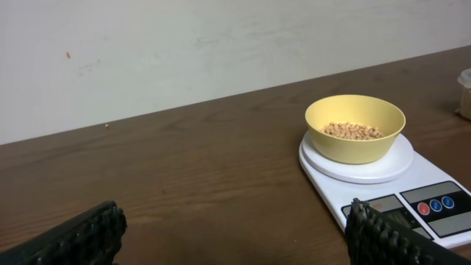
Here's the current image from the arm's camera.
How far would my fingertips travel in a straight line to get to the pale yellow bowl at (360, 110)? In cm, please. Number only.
31.6
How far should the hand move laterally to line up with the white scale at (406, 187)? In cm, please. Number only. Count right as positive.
19.8
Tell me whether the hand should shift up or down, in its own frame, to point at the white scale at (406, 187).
down
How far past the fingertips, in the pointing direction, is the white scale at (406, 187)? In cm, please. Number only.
15.0
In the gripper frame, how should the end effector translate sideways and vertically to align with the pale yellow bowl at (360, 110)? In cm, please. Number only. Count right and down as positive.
(18.0, 5.0)
